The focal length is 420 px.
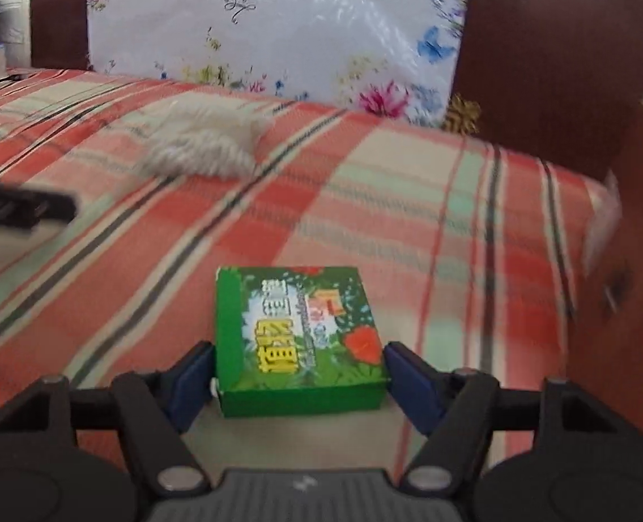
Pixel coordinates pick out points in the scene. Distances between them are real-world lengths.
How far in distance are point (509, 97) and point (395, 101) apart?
11.4cm

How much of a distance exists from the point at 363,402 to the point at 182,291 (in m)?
0.093

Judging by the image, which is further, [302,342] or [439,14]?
[439,14]

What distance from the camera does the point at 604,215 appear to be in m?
0.212

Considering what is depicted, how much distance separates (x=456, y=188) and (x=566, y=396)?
22.5cm

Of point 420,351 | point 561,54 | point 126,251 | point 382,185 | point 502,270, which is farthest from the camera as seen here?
point 561,54

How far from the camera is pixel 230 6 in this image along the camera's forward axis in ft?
1.254

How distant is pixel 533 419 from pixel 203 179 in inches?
8.91

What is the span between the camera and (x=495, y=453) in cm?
12.8

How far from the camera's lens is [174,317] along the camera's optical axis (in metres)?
0.164

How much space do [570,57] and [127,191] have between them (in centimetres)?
39.0

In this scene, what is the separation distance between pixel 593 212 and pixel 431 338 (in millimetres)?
214

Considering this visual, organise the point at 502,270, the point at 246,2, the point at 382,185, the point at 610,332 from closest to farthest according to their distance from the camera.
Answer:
the point at 610,332 < the point at 502,270 < the point at 382,185 < the point at 246,2

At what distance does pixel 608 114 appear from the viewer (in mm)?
324

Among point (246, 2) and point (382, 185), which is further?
point (246, 2)

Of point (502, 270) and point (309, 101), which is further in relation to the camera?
point (309, 101)

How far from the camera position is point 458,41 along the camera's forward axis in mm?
342

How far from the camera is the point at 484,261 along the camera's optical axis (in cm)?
22.4

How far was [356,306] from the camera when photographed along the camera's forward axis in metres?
0.146

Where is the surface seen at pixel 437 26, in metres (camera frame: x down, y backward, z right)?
(-0.219, -0.340, 0.110)

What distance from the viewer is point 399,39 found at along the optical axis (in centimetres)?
35.9

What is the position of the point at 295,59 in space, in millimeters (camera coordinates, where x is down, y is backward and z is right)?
(-208, -399, -26)

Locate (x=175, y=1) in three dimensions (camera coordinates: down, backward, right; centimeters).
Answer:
(-29.5, -39.3, -16.4)
